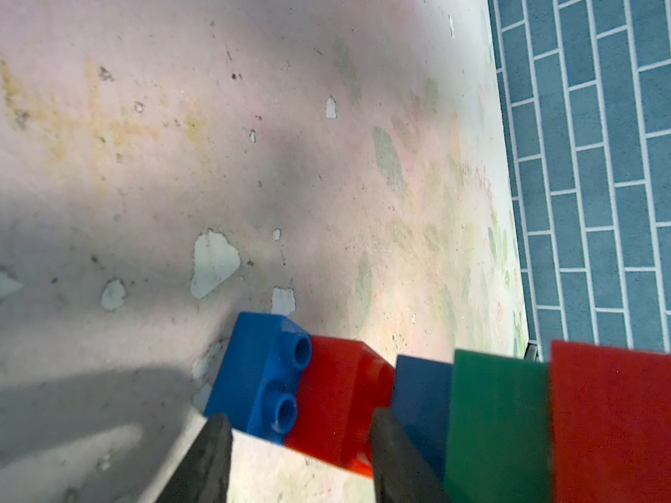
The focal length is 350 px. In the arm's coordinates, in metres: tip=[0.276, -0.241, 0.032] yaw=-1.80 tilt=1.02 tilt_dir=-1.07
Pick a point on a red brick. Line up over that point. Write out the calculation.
Red brick: pixel (335, 401)
Going straight down, the gripper lands at: (286, 410)
Gap right in the image ≈ 0.009 m
Gap up in the image ≈ 0.002 m
Image right, in the arm's axes = (cos(yaw), sin(yaw)) = (cos(-1.80), sin(-1.80)) = (-0.227, -0.974)
Image up, in the arm's axes = (-sin(yaw), cos(yaw)) = (0.974, -0.227)
Move = gap right * image right + gap up * image up = 0.009 * (-0.227, -0.974) + 0.002 * (0.974, -0.227) = (0.000, -0.009) m
Target = tip + move = (0.276, -0.241) + (0.000, -0.009) = (0.276, -0.250) m
Distance to move = sqrt(0.000^2 + (-0.009)^2) = 0.009 m
Lined up before moving (within 0.02 m)? 0.009 < 0.02, so yes
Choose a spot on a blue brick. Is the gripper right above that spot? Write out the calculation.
Blue brick: pixel (264, 379)
Going straight down, the gripper lands at: (286, 410)
Gap right in the image ≈ -0.006 m
Gap up in the image ≈ 0.008 m
Image right, in the arm's axes = (cos(yaw), sin(yaw)) = (cos(-1.80), sin(-1.80)) = (-0.227, -0.974)
Image up, in the arm's axes = (-sin(yaw), cos(yaw)) = (0.974, -0.227)
Move = gap right * image right + gap up * image up = -0.006 * (-0.227, -0.974) + 0.008 * (0.974, -0.227) = (0.009, 0.004) m
Target = tip + move = (0.276, -0.241) + (0.009, 0.004) = (0.285, -0.237) m
Distance to move = sqrt(0.009^2 + 0.004^2) = 0.010 m
Lined up (within 0.02 m)? 0.010 < 0.02, so yes
